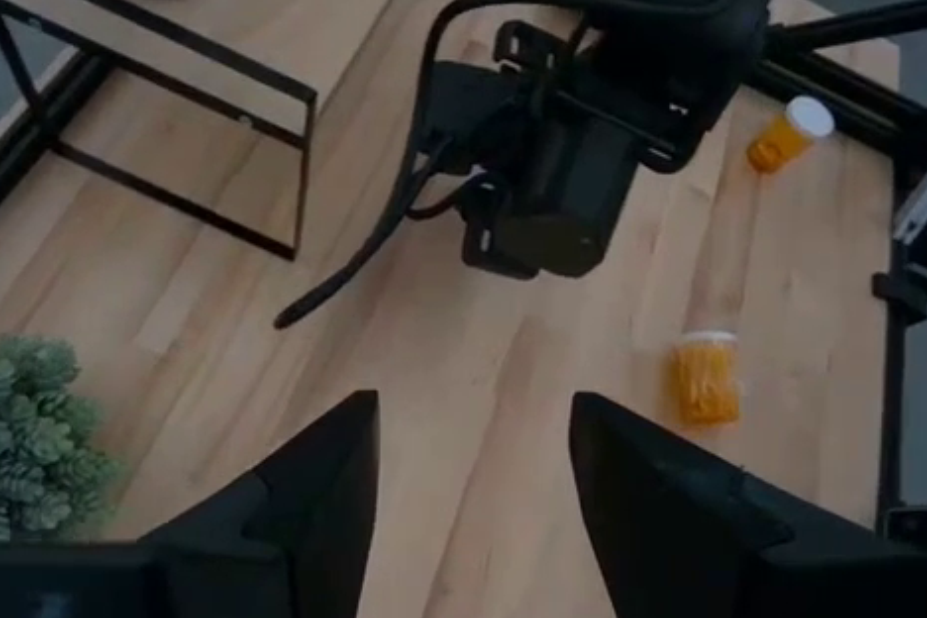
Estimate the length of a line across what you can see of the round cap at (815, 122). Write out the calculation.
Actual size ≈ 4.8 cm
Edges: (793, 100), (829, 136)
Size in the image = √((829 - 793)² + (136 - 100)²) = 51 px
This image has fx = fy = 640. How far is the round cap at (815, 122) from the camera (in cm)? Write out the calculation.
Distance from the camera = focal length × actual size / size in the image = 640 × 4.8 / 51 = 60.2 cm
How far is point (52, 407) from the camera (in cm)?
31.4
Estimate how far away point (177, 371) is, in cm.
43.9
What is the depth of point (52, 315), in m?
0.433
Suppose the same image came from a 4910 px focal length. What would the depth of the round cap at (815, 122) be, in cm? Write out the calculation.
Distance from the camera = focal length × actual size / size in the image = 4910 × 4.8 / 51 = 462.1 cm
